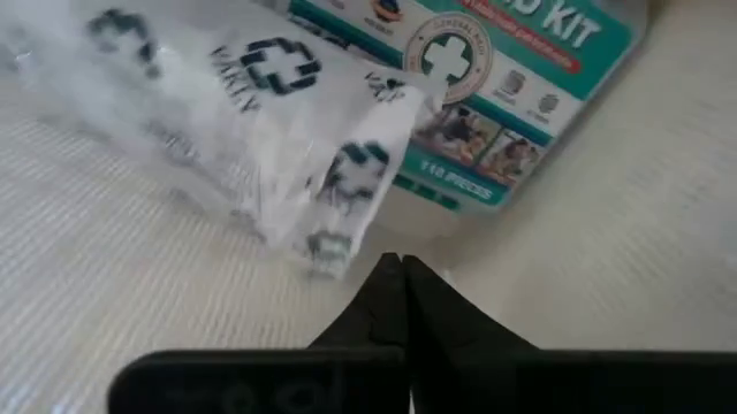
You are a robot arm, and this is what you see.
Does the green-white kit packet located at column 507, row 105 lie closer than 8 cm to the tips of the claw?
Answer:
No.
